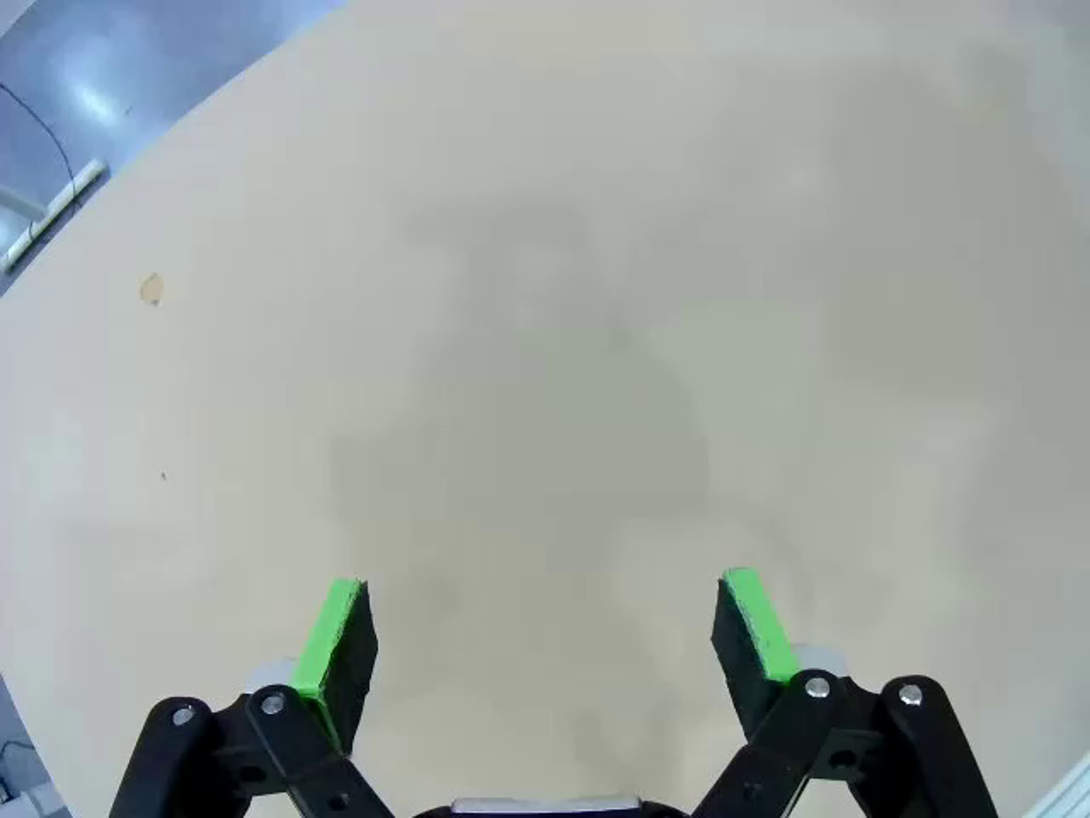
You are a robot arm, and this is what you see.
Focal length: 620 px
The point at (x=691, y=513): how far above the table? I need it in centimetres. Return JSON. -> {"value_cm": 0.0}
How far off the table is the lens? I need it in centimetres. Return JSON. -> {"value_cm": 25.5}
